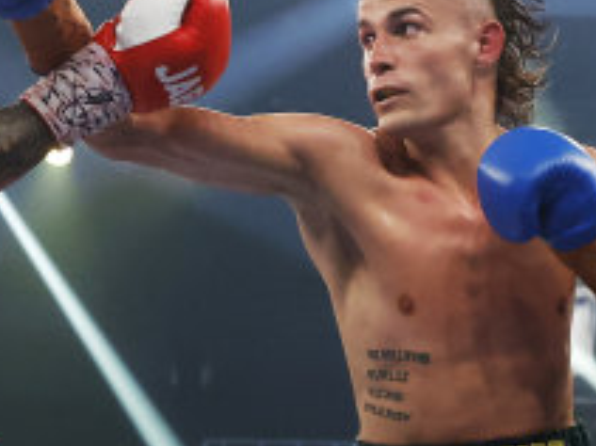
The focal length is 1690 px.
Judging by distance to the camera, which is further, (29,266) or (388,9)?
(29,266)

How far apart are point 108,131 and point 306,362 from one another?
35.2 feet

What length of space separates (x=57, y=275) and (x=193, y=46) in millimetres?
10017

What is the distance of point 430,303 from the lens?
2382 millimetres

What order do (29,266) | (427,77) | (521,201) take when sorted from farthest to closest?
(29,266), (427,77), (521,201)

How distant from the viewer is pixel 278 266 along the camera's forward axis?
12548 millimetres

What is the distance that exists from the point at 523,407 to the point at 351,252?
0.33 meters

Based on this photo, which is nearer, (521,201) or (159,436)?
(521,201)

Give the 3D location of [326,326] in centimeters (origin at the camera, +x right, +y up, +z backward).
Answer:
(21, -78, -1278)

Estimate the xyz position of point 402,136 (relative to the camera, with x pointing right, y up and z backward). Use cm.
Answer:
(16, 13, -256)

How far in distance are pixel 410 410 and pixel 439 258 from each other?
0.22m

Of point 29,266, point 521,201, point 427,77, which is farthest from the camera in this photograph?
point 29,266

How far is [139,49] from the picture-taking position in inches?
81.5

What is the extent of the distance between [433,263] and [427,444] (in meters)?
0.26

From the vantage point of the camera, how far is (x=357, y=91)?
431 inches

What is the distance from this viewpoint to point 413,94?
2.54 meters

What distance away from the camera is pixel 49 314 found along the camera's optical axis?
40.4 ft

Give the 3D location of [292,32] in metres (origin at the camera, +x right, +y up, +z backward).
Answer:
(-0.04, 1.17, -10.45)

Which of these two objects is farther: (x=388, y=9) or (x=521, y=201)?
(x=388, y=9)

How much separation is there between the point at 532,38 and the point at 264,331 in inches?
399

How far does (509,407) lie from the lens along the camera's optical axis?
7.73 ft

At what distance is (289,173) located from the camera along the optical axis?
2449 millimetres

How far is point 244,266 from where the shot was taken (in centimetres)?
1256
